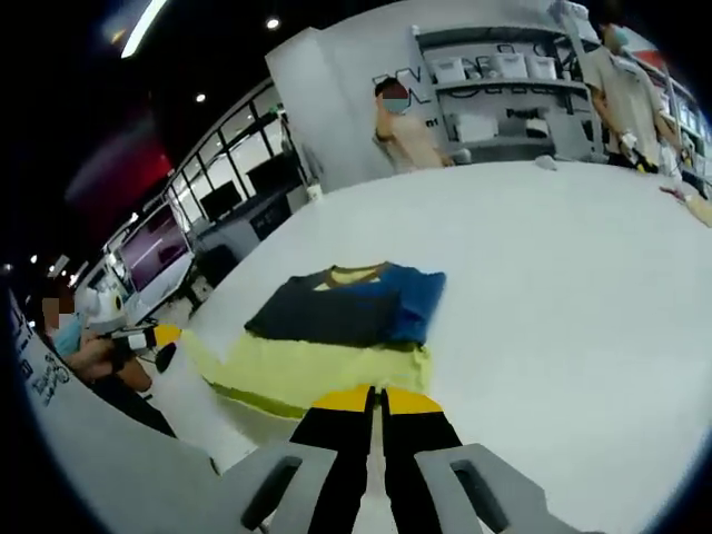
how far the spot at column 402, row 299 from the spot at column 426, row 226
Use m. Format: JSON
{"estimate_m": 0.26}
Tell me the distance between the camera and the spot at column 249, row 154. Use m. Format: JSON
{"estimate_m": 3.36}
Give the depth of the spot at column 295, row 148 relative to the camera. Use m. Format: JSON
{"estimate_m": 2.31}
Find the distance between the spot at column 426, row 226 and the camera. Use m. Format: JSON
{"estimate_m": 0.54}
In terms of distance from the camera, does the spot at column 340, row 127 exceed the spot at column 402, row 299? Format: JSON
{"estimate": true}
